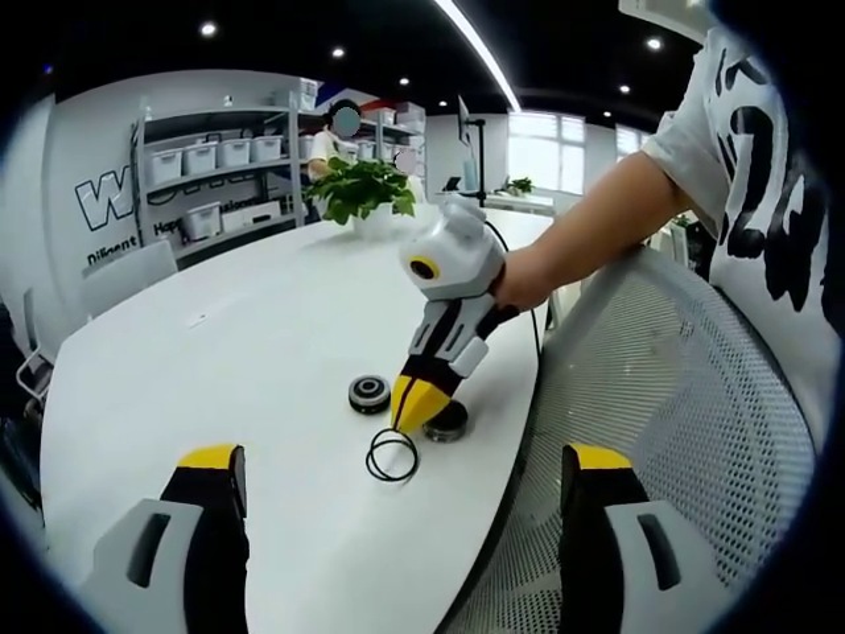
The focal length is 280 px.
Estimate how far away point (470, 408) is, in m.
0.269
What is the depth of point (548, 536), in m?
0.136
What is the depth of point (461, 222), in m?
0.208
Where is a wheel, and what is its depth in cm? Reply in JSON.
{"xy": [367, 391], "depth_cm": 26.3}
